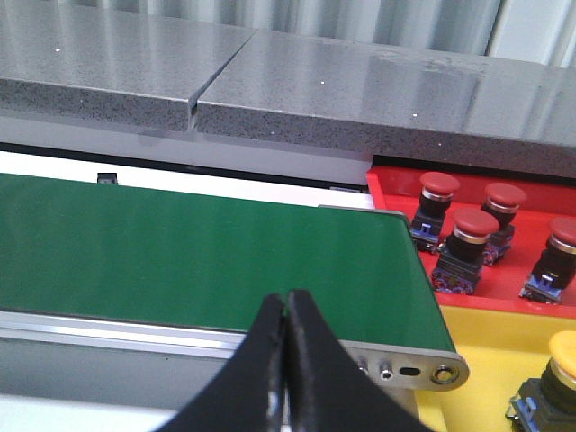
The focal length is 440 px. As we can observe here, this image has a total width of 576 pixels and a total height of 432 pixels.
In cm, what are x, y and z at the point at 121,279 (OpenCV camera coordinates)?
(-10.1, 4.5, 27.3)

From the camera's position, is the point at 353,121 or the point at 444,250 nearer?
the point at 444,250

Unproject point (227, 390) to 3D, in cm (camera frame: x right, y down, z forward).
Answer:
(-0.9, 2.9, 7.1)

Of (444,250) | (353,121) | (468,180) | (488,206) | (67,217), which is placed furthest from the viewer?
(468,180)

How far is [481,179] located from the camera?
0.541m

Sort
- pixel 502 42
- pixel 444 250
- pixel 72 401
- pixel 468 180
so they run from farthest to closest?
1. pixel 502 42
2. pixel 468 180
3. pixel 444 250
4. pixel 72 401

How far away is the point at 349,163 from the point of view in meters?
0.546

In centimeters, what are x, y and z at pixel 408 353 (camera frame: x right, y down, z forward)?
(6.7, 8.1, 24.4)

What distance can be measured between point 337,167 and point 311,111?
0.080 meters

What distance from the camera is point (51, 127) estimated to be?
54.9cm

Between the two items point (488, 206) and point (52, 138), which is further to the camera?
point (52, 138)

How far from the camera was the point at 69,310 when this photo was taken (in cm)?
24.8

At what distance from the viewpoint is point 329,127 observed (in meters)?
0.512

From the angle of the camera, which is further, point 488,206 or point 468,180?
point 468,180

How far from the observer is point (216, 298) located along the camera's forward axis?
0.880ft

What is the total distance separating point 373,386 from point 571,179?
57.6 cm

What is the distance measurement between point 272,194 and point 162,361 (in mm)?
300

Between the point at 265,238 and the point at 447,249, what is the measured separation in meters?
0.166

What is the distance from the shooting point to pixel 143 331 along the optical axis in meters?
0.245

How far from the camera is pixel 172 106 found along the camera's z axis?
0.508m

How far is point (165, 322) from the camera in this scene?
0.247 metres

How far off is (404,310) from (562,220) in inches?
7.87

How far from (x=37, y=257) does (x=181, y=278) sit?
9.2 centimetres
